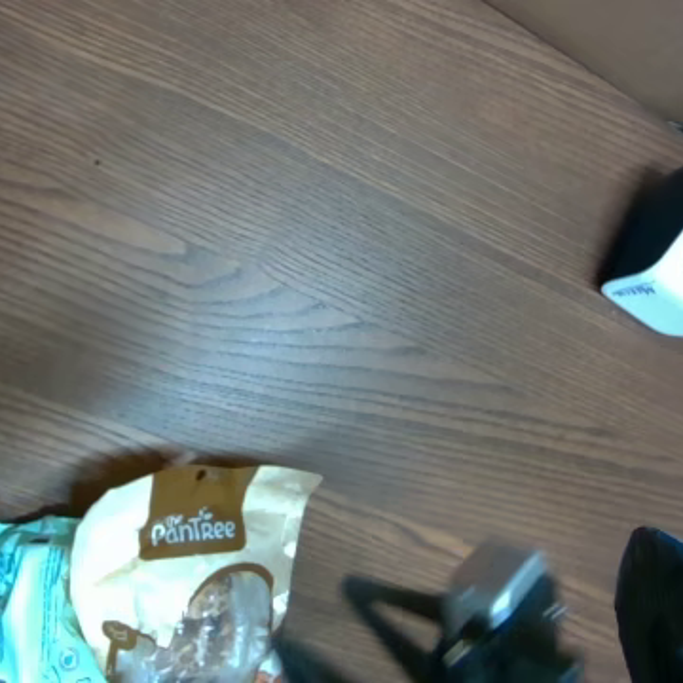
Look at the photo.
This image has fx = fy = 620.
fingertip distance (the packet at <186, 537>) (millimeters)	301
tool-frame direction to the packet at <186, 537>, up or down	down
